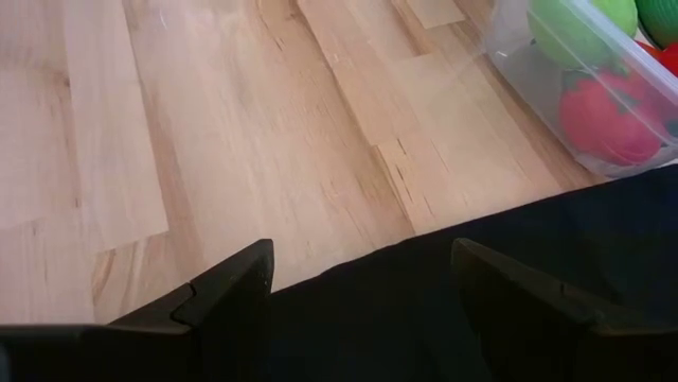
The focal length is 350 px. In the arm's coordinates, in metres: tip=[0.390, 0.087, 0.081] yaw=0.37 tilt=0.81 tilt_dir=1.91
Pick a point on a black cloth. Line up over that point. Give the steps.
Black cloth: at (371, 325)
Where the gripper would land: (351, 295)
Error right in the picture ≈ 0.009 m
Error up in the picture ≈ -0.014 m
Picture right, in the arm's axes = (cos(yaw), sin(yaw)) = (cos(0.37), sin(0.37)) = (0.932, 0.362)
Picture up, in the arm's axes = (-sin(yaw), cos(yaw)) = (-0.362, 0.932)
Move = error right × picture right + error up × picture up = 0.009 × (0.932, 0.362) + (-0.014) × (-0.362, 0.932) = (0.013, -0.010) m
New position = tip + move = (0.390, 0.087) + (0.013, -0.010) = (0.403, 0.077) m
Distance to move = √(0.013² + (-0.010)²) = 0.016 m
Lined up before moving (within 0.02 m)? 0.016 < 0.02, so yes
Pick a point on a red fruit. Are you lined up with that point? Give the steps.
Red fruit: at (608, 133)
Where the gripper would land: (351, 295)
Error right in the picture ≈ 0.154 m
Error up in the picture ≈ 0.092 m
Picture right, in the arm's axes = (cos(yaw), sin(yaw)) = (cos(0.37), sin(0.37)) = (0.932, 0.362)
Picture up, in the arm's axes = (-sin(yaw), cos(yaw)) = (-0.362, 0.932)
Move = error right × picture right + error up × picture up = 0.154 × (0.932, 0.362) + 0.092 × (-0.362, 0.932) = (0.110, 0.141) m
New position = tip + move = (0.390, 0.087) + (0.110, 0.141) = (0.500, 0.228) m
Distance to move = √(0.110² + 0.141²) = 0.179 m
Lined up (within 0.02 m)? 0.179 ≥ 0.02, so no
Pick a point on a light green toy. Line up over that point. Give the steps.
Light green toy: at (561, 32)
Where the gripper would land: (351, 295)
Error right in the picture ≈ 0.120 m
Error up in the picture ≈ 0.141 m
Picture right, in the arm's axes = (cos(yaw), sin(yaw)) = (cos(0.37), sin(0.37)) = (0.932, 0.362)
Picture up, in the arm's axes = (-sin(yaw), cos(yaw)) = (-0.362, 0.932)
Move = error right × picture right + error up × picture up = 0.120 × (0.932, 0.362) + 0.141 × (-0.362, 0.932) = (0.061, 0.175) m
New position = tip + move = (0.390, 0.087) + (0.061, 0.175) = (0.451, 0.262) m
Distance to move = √(0.061² + 0.175²) = 0.185 m
Lined up before moving (within 0.02 m)? 0.185 ≥ 0.02, so no
